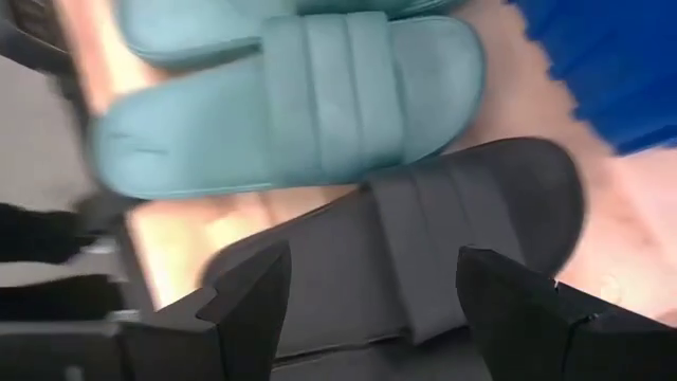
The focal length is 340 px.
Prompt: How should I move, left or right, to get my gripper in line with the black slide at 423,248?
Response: right

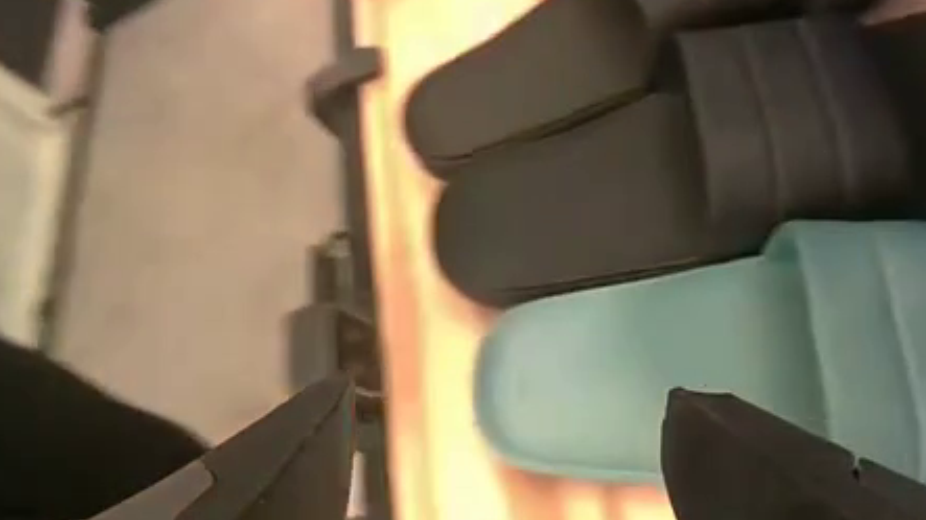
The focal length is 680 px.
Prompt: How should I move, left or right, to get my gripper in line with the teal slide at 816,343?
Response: right

